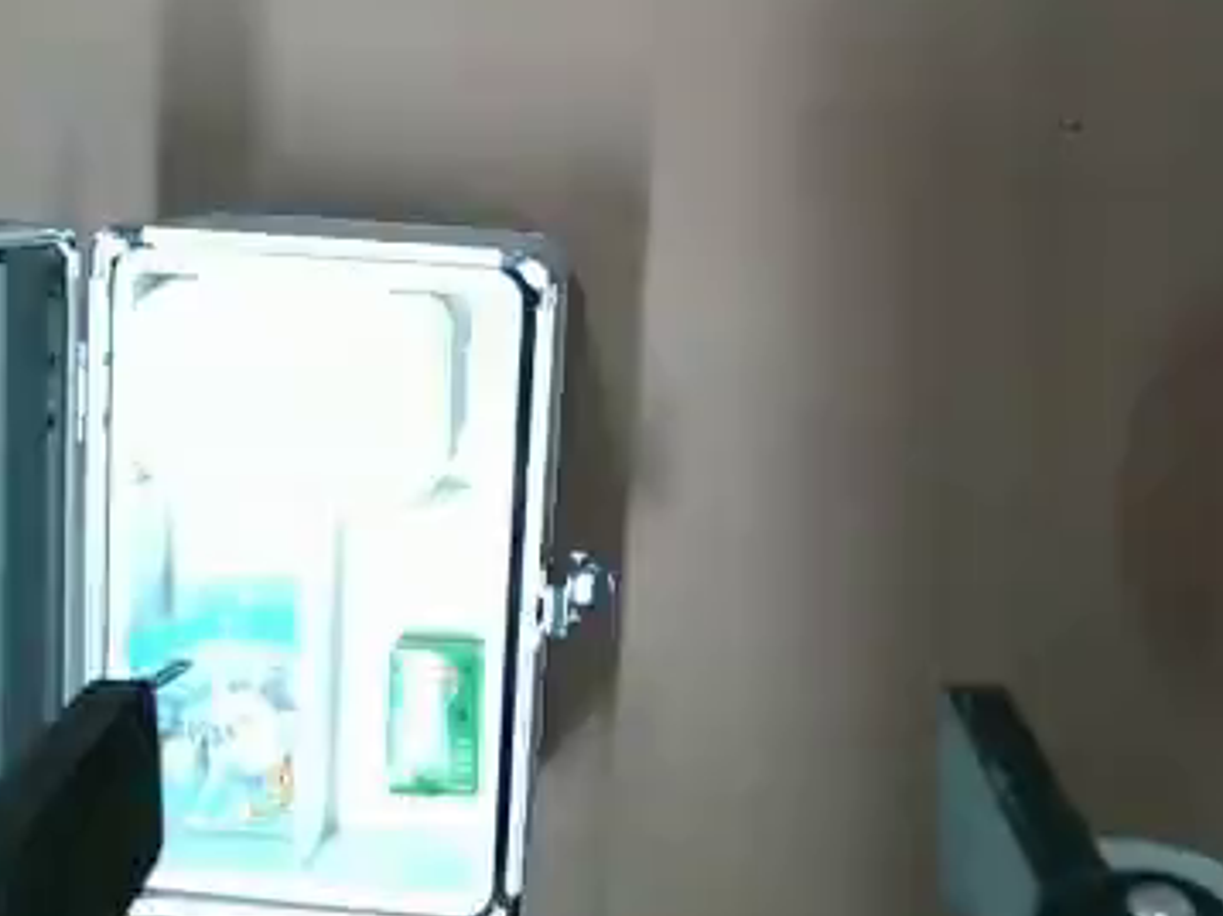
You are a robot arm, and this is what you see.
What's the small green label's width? 3 cm
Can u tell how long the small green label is 6 cm
